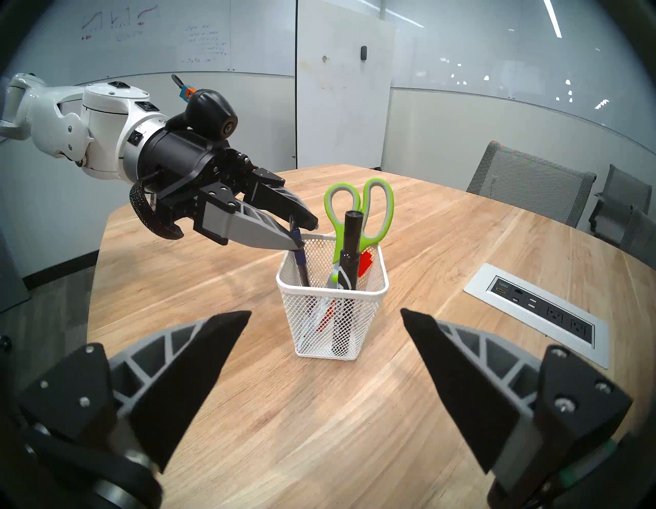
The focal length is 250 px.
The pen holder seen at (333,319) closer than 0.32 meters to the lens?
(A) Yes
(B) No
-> (A)
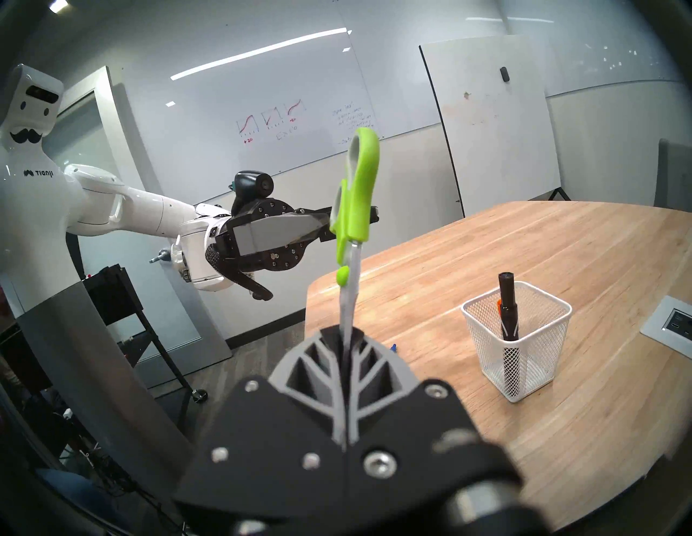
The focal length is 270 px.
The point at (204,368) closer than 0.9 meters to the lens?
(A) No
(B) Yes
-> (A)
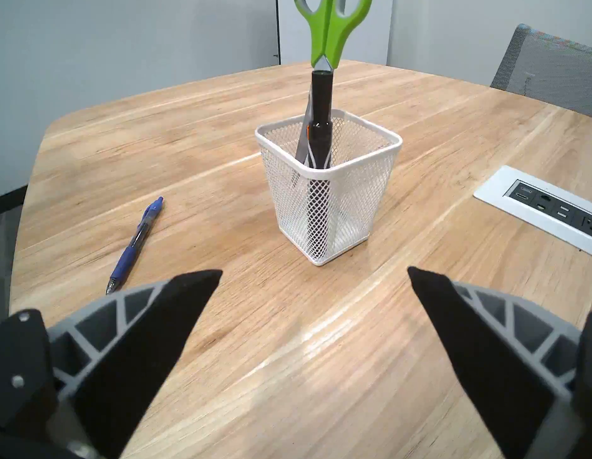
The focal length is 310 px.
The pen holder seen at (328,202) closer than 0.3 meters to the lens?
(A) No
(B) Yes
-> (B)
